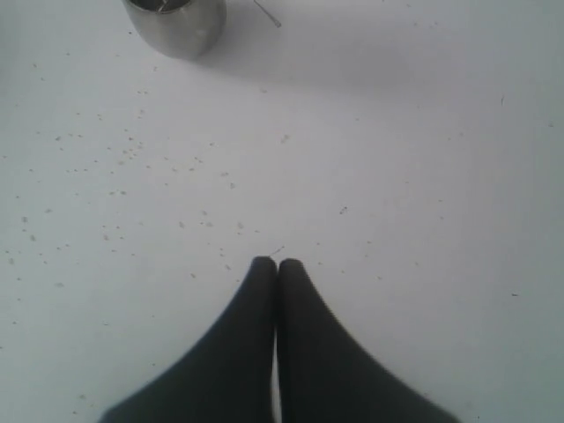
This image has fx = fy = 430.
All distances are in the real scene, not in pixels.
From the spot at pixel (560, 216) to the spot at pixel (105, 315) it is 37 centimetres.
The z-distance from the camera to the spot at pixel (562, 259) is 34 centimetres.
The depth of the spot at pixel (481, 328) is 33 centimetres.
The distance from the camera to the spot at pixel (350, 85) is 38 centimetres.
The spot at pixel (371, 227) and the spot at pixel (481, 328) are 11 centimetres apart.
The distance between the camera and the spot at pixel (105, 315) comes out to 35 centimetres.
Relative to the camera, the spot at pixel (371, 227) sits at a depth of 35 centimetres.
The straight-line distance between the spot at pixel (562, 259) and the spot at pixel (350, 85) is 22 centimetres.
